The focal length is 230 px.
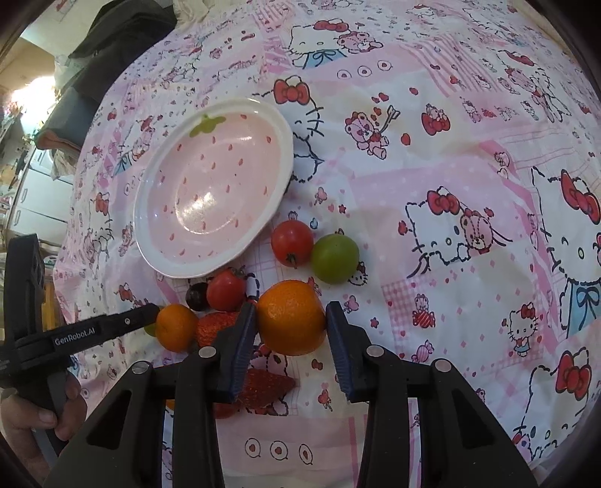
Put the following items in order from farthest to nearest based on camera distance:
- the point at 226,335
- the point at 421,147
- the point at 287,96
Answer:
the point at 287,96 → the point at 421,147 → the point at 226,335

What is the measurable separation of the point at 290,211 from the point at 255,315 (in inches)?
3.74

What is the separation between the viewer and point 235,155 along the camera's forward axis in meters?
0.224

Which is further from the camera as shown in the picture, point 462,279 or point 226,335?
point 462,279

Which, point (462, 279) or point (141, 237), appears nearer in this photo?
point (462, 279)

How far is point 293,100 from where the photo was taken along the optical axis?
0.644 feet

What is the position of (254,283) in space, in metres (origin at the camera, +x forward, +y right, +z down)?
(0.177, -0.028, 0.027)

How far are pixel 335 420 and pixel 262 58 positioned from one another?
38.8cm

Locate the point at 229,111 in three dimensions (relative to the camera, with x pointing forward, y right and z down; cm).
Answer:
(22.0, -6.9, -15.5)

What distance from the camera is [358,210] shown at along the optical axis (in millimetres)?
153

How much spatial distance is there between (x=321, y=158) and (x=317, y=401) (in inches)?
7.36

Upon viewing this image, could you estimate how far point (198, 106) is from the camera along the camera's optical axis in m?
0.249

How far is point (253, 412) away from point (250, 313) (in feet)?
0.348

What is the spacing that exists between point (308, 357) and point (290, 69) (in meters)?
0.277

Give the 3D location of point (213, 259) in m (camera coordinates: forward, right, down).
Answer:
(0.182, -0.063, 0.008)

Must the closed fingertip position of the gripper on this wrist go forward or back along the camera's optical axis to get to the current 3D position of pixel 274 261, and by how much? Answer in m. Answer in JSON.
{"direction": "forward", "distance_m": 0.047}

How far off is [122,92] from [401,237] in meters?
0.605

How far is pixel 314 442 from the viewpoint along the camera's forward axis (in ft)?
0.385

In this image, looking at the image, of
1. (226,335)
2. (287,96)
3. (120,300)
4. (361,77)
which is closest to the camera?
(226,335)

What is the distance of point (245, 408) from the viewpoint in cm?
15.0

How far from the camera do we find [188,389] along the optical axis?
54 mm

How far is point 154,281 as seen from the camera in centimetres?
21.4

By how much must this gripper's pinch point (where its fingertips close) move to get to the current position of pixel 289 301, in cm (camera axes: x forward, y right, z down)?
(-1.4, -0.2, -1.0)

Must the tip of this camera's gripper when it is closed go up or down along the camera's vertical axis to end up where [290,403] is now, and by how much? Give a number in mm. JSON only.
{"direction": "down", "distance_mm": 73}

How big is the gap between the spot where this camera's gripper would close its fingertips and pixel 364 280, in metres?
0.053

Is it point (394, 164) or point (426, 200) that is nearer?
point (426, 200)

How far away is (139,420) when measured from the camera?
3.9 centimetres
